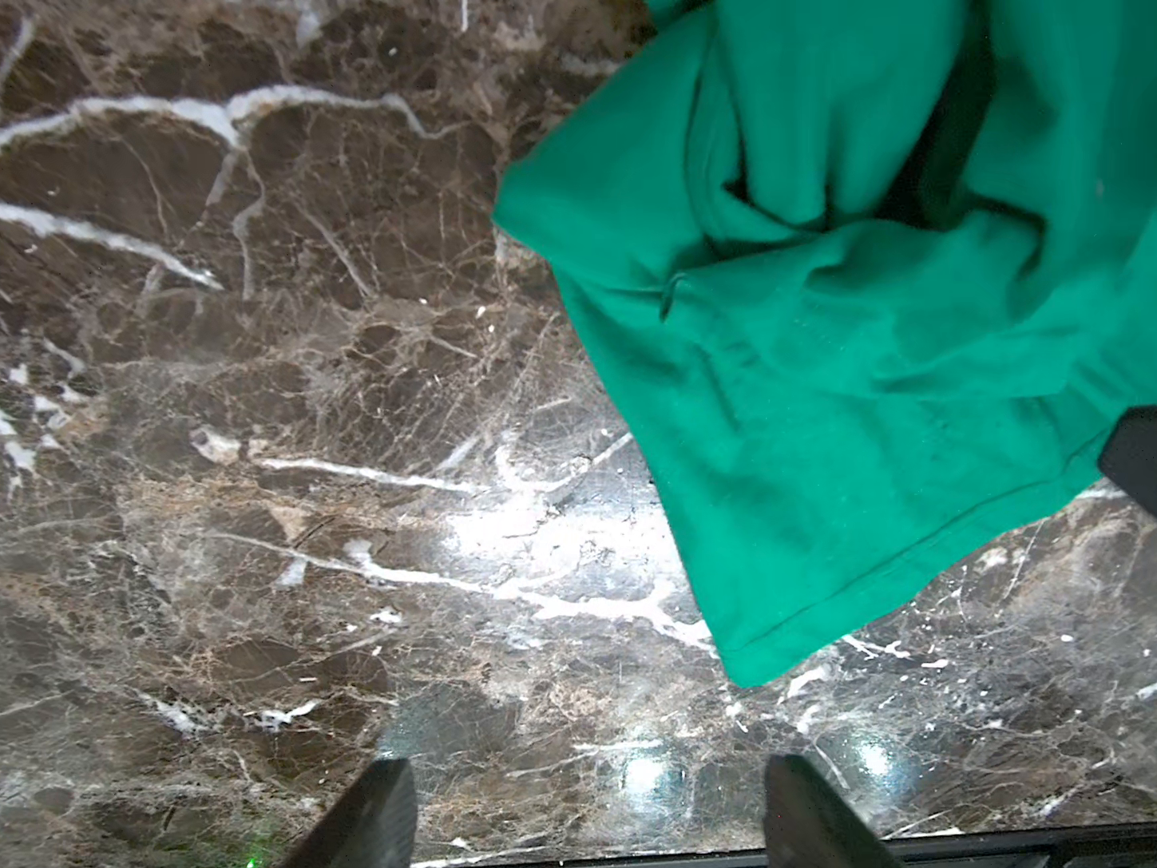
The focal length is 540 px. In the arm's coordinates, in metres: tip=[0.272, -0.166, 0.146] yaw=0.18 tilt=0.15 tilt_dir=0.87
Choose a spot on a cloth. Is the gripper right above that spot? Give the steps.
Cloth: at (887, 227)
Where the gripper would land: (548, 481)
Gap right in the picture ≈ 0.096 m
Gap up in the picture ≈ 0.088 m
Picture right, in the arm's axes = (cos(yaw), sin(yaw)) = (cos(0.18), sin(0.18)) = (0.984, 0.179)
Picture up, in the arm's axes = (-sin(yaw), cos(yaw)) = (-0.179, 0.984)
Move = gap right × picture right + gap up × picture up = 0.096 × (0.984, 0.179) + 0.088 × (-0.179, 0.984) = (0.079, 0.104) m
Target = tip + move = (0.272, -0.166) + (0.079, 0.104) = (0.351, -0.062) m
Length of the move = √(0.079² + 0.104²) = 0.131 m
Lined up (within 0.02 m)? 0.131 ≥ 0.02, so no
